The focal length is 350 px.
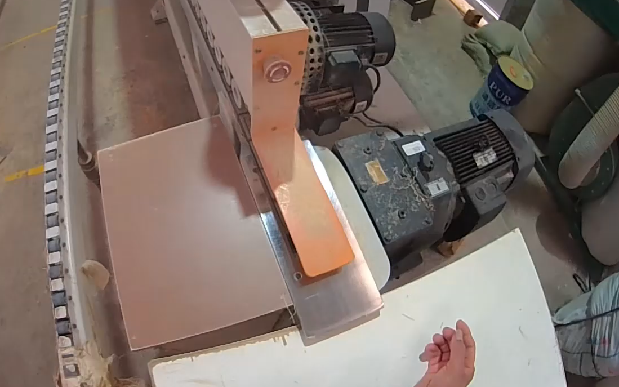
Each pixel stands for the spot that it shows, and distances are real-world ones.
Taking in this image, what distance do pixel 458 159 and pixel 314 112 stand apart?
349 mm

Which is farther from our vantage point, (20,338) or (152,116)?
(152,116)

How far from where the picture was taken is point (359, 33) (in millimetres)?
622

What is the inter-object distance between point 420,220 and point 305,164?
0.813 ft

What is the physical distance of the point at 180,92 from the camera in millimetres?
1813

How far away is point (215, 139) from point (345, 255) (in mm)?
322

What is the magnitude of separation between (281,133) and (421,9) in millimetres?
2759

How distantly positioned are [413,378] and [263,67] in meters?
0.54

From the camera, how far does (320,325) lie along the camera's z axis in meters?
0.51

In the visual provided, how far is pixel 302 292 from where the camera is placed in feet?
1.73

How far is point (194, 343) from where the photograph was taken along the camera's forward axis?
477 mm

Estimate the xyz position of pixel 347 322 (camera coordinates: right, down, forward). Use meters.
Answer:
(0.068, 0.204, 0.529)

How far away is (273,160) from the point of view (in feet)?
1.91

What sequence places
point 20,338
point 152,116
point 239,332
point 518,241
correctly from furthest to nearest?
point 152,116 > point 20,338 > point 518,241 > point 239,332

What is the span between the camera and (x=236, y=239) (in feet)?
1.78

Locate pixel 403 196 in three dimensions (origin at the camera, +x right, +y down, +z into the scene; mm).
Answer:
(183, 7, 660)

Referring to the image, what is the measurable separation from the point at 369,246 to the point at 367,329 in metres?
0.14

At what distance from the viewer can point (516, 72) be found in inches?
72.08

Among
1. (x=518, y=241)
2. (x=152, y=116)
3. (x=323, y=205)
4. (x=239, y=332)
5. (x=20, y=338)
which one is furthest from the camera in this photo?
(x=152, y=116)

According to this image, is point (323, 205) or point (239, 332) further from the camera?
point (323, 205)

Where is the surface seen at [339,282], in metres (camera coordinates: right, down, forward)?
(0.051, 0.140, 0.543)

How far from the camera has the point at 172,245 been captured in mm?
520
